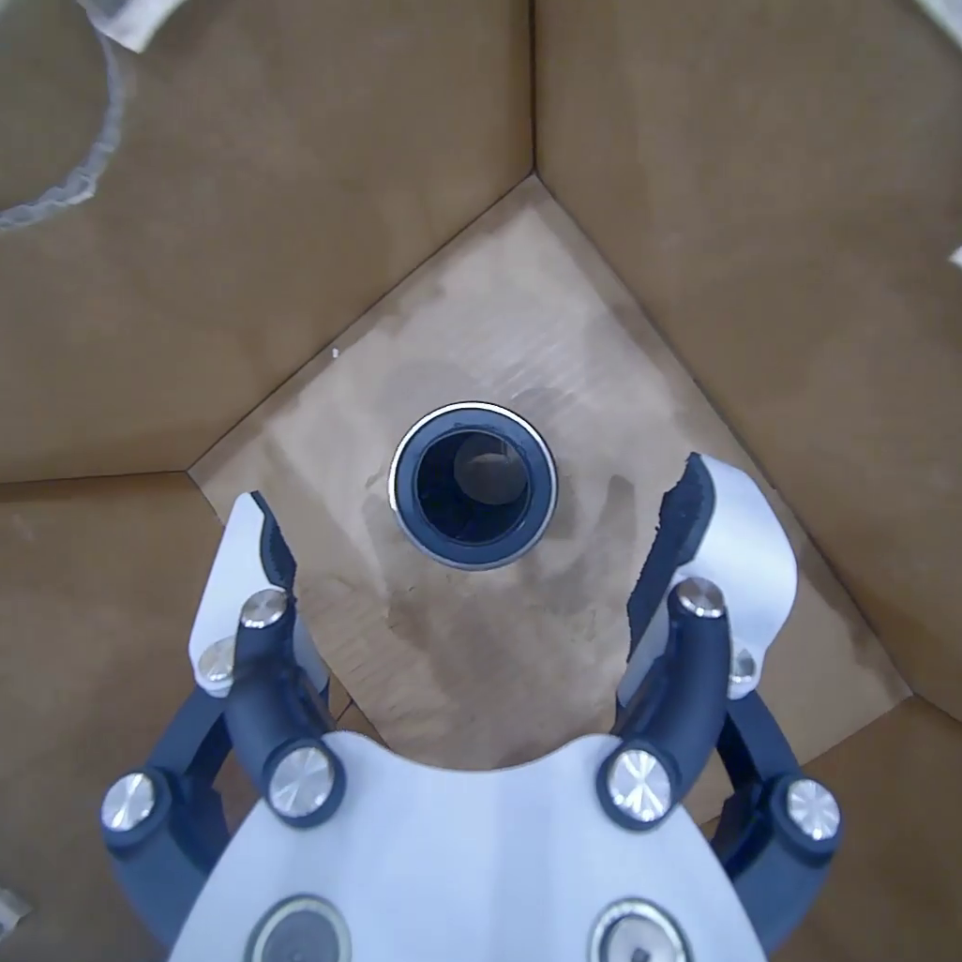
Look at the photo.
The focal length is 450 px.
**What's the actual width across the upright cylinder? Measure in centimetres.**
Best guess: 5.1 cm.

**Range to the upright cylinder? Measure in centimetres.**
Depth: 13.6 cm.

